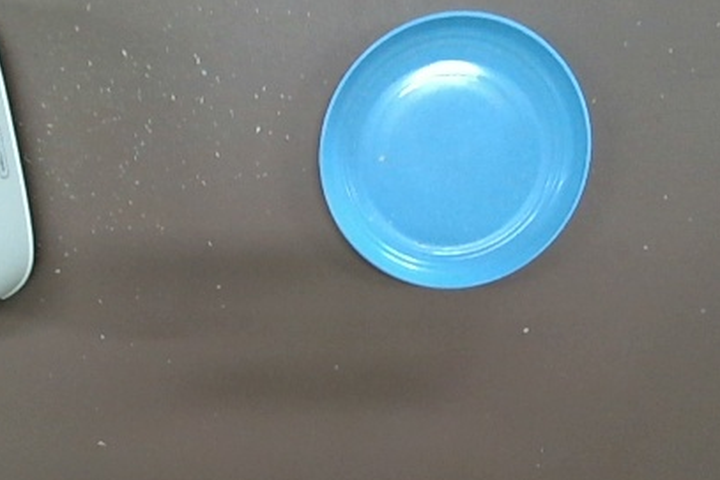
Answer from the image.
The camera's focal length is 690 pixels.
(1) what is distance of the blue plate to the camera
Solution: Roughly 0.513 m
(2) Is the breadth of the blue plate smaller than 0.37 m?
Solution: Yes
